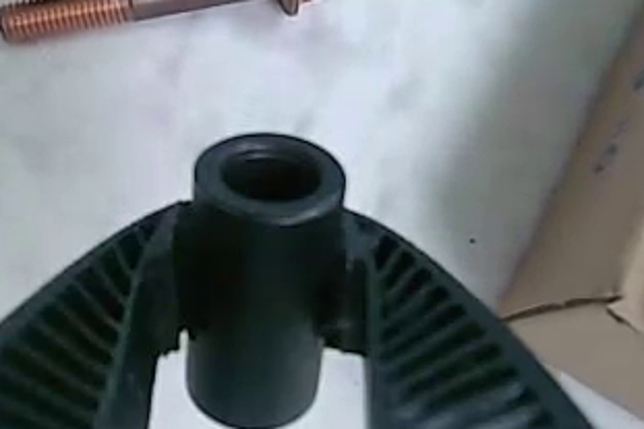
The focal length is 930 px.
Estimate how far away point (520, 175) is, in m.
0.218
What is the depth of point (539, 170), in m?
0.219
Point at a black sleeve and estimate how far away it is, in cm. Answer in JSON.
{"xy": [264, 336], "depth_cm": 12.3}
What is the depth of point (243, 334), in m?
0.123
